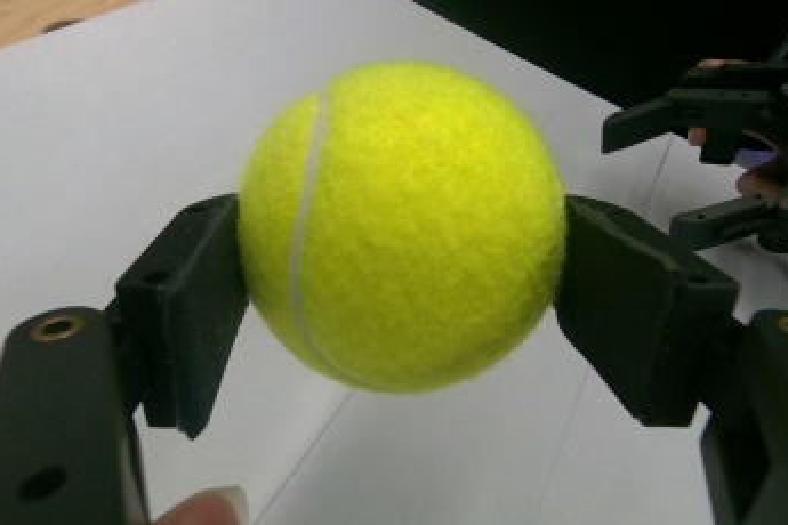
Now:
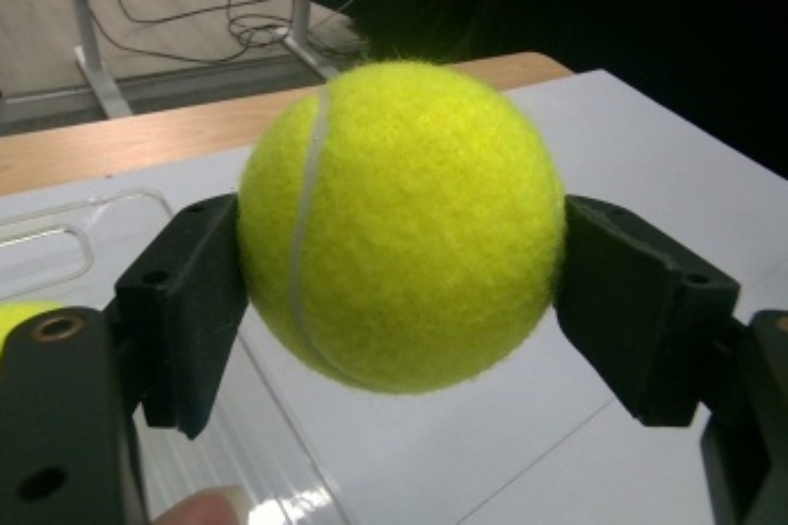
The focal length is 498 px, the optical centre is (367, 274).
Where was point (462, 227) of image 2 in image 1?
moved
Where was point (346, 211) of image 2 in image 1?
moved
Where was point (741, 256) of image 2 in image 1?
hidden
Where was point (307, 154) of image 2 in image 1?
moved
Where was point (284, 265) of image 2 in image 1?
moved
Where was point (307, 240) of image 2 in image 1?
moved
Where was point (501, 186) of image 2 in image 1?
moved
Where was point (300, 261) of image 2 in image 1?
moved
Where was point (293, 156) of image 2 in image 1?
moved
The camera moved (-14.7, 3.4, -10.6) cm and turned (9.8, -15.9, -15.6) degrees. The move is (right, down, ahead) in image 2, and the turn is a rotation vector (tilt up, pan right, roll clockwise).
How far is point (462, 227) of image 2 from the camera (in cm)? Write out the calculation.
Same point in image 1: it moved, so can't triangulate
Depth by eye ~ 8.5 cm
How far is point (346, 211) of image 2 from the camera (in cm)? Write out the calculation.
Same point in image 1: it moved, so can't triangulate
Depth by eye ~ 8.5 cm
